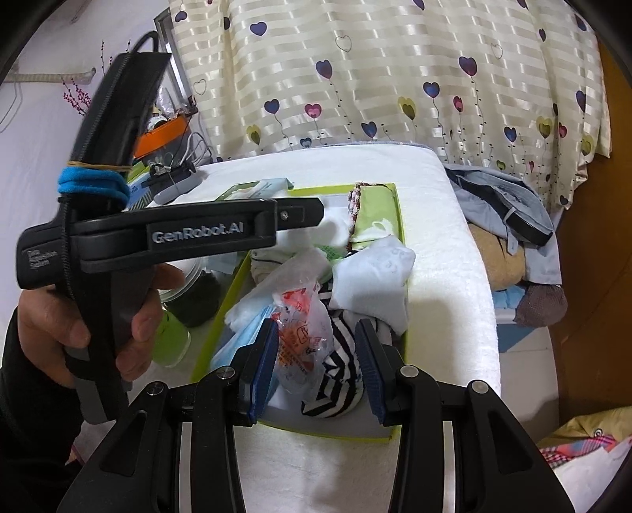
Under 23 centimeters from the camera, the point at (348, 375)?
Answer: Yes
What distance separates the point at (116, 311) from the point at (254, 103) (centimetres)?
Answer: The distance is about 73.5 centimeters.
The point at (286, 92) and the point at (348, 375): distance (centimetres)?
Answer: It's about 73.6 centimeters.
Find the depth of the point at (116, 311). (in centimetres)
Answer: It's roughly 8.7 centimeters from the lens.
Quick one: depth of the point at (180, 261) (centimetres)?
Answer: 22.6 centimeters or so.
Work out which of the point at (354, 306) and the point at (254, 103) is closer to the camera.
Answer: It's the point at (354, 306).
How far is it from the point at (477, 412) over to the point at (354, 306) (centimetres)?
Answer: Close to 10.5 centimeters.
